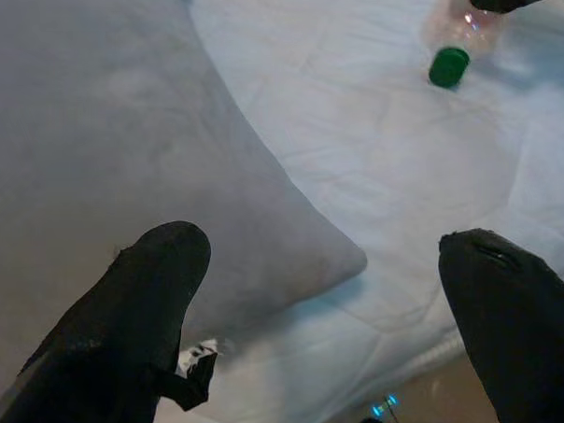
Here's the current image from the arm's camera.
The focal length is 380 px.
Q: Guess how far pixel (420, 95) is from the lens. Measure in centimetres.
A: Estimated at 35.0cm.
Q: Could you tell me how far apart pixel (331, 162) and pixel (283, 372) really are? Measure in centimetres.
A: About 17.5cm apart.
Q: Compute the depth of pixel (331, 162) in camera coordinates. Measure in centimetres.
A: Approximately 33.3cm.
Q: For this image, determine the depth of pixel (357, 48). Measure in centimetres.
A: It's about 38.6cm away.
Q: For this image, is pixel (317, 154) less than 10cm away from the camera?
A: No
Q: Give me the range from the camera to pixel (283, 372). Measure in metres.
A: Maybe 0.289m.
